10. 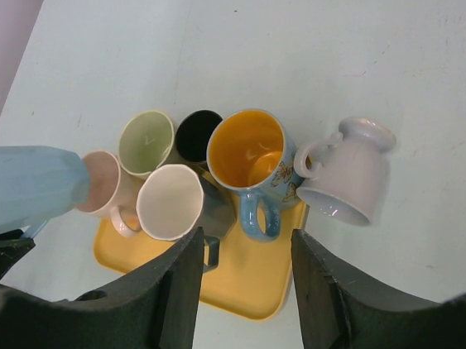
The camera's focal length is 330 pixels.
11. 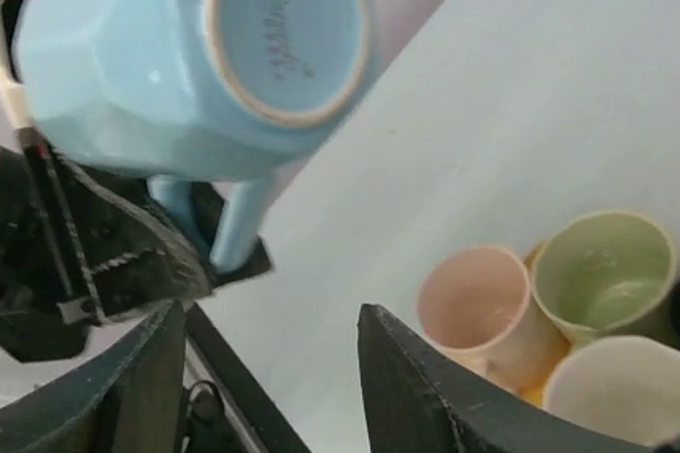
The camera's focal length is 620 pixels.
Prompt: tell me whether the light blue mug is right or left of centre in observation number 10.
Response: left

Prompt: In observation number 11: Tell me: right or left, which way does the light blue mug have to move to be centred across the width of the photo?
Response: right

